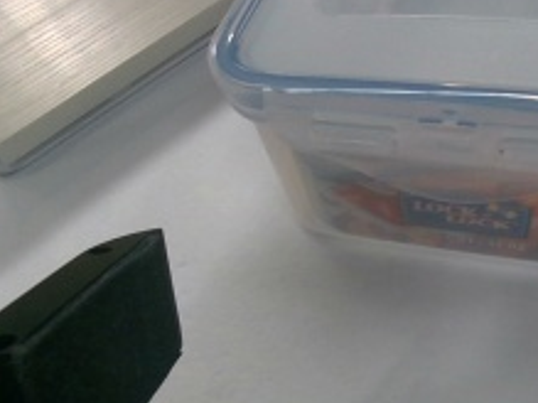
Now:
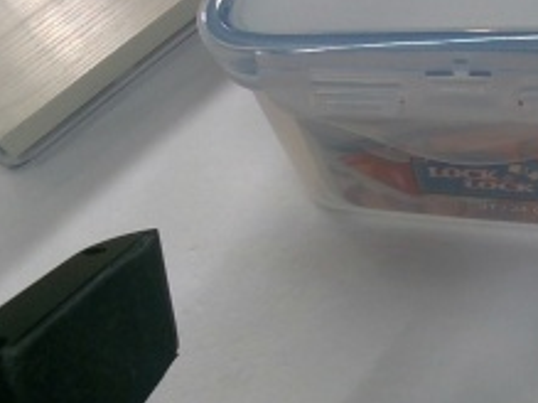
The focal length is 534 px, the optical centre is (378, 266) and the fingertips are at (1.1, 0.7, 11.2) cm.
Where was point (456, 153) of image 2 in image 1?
[440, 191]
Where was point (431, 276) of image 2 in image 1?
[412, 301]
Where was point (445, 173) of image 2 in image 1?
[429, 207]
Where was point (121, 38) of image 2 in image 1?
[120, 57]
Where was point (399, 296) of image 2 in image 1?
[382, 318]
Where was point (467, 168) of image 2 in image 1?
[450, 204]
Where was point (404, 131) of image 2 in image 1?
[394, 168]
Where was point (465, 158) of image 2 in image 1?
[448, 195]
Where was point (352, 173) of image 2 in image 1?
[341, 202]
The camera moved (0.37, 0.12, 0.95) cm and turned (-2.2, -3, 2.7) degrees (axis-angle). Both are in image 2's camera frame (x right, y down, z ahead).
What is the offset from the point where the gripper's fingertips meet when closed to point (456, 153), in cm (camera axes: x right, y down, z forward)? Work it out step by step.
Same point in image 1: (440, 191)
Lens distortion: small
With the camera's turn undone = (440, 191) rotated by (2.2, 3, -2.7) degrees = (465, 166)
Shift in y = 166 − 153 = 13 px
Pixels from centre = 166 − 266 = -100 px
Depth = (focal length × move down − pixels from centre × move ahead) / shift = (534 × 0.12 − (-100) × 0.95) / 13 = (64.08 − (-95)) / 13 = 159.08 / 13 = 12.2 cm
Right of the camera = (x − centre x) × depth / focal length = (456 − 378) × 12.2 / 534 = 1.8 cm
Down from the camera = (y − centre y) × depth / focal length = (153 − 266) × 12.2 / 534 = -2.6 cm
Offset = (right, down, depth) − fingertips = (1.8, -2.6, 12.2) − (1.1, 0.7, 11.2) = (0.7, -3.3, 1.0) cm
Between the fingers? no
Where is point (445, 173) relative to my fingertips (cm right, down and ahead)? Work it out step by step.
Same point in image 1: (429, 207)
Lens distortion: small
With the camera's turn undone = (429, 207) rotated by (2.2, 3, -2.7) degrees = (454, 183)
Shift in y = 183 − 173 = 10 px
Pixels from centre = 183 − 266 = -83 px
Depth = (focal length × move down − pixels from centre × move ahead) / shift = (534 × 0.12 − (-83) × 0.95) / 10 = (64.08 − (-78.85)) / 10 = 142.93 / 10 = 14.3 cm
Right of the camera = (x − centre x) × depth / focal length = (445 − 378) × 14.3 / 534 = 1.8 cm
Down from the camera = (y − centre y) × depth / focal length = (173 − 266) × 14.3 / 534 = -2.5 cm
Offset = (right, down, depth) − fingertips = (1.8, -2.5, 14.3) − (1.1, 0.7, 11.2) = (0.7, -3.2, 3.1) cm
Between the fingers? no
